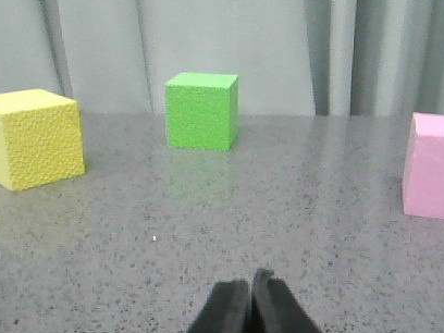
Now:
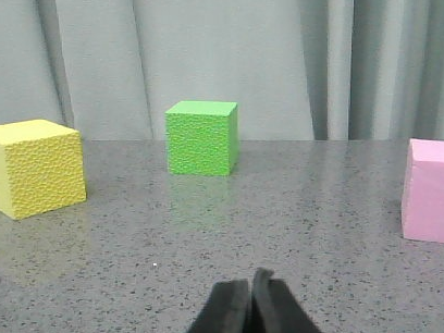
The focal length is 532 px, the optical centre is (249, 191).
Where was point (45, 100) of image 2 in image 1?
[42, 70]
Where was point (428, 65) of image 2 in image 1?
[432, 40]
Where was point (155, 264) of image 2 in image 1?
[154, 238]
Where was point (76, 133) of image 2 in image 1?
[74, 103]
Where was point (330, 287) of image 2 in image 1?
[330, 263]
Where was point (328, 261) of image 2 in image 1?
[328, 237]
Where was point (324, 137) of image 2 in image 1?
[326, 112]
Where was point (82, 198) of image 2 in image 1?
[80, 171]
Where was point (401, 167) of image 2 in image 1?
[402, 143]
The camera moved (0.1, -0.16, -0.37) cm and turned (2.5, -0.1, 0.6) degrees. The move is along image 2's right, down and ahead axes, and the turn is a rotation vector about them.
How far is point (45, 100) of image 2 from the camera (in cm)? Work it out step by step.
Same point in image 1: (42, 70)
Lens distortion: small
Corrected for the turn = (42, 70) rotated by (-2.5, 0.1, -0.6) degrees = (44, 96)
Parallax in y = 96 - 100 = -4 px, too small to triangulate
Depth by eye ~ 62.5 cm
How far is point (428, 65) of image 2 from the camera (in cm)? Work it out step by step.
Same point in image 1: (432, 40)
Lens distortion: small
Corrected for the turn = (432, 40) rotated by (-2.5, 0.1, -0.6) degrees = (429, 63)
Parallax in y = 63 - 65 = -2 px, too small to triangulate
Depth by eye ~ 66.6 cm
